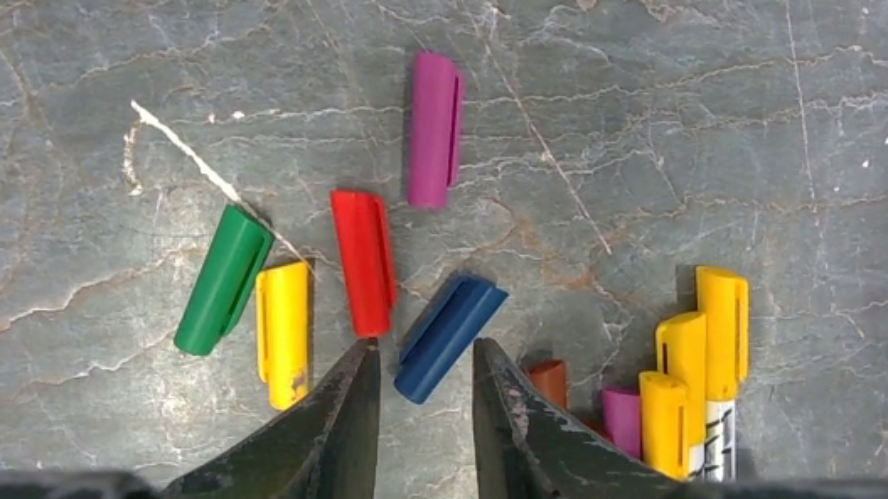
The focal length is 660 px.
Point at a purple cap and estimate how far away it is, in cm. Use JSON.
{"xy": [437, 80], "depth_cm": 17.8}
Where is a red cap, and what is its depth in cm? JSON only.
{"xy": [359, 211], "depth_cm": 17.9}
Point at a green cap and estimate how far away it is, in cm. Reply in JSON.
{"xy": [240, 248], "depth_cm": 17.7}
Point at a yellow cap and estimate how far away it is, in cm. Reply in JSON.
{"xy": [280, 285], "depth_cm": 18.0}
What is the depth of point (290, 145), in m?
0.18
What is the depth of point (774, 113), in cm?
20.4
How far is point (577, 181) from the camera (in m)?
0.20
